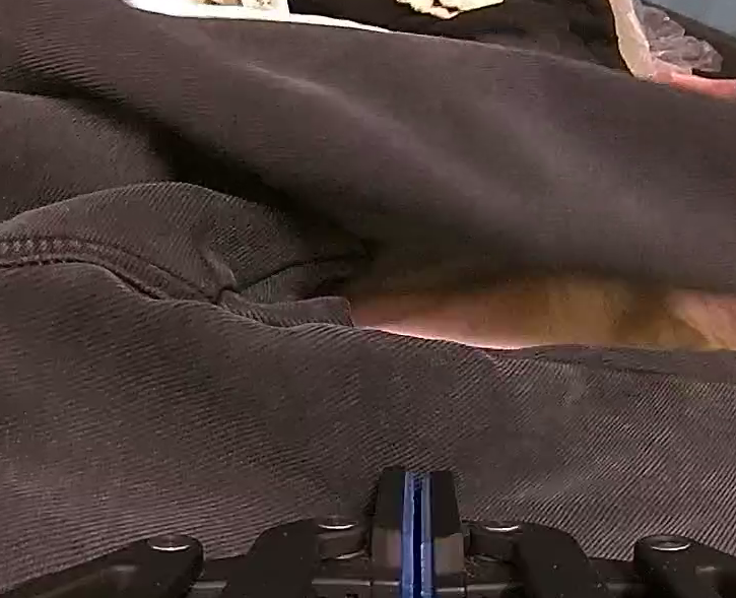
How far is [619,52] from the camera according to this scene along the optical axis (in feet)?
3.70

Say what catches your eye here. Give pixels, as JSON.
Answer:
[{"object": "dark trousers", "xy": [41, 136]}]

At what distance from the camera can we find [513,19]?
3.106ft

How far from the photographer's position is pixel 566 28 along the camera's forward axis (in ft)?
3.41

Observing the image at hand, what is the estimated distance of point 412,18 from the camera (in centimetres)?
98.8

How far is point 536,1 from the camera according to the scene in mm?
986
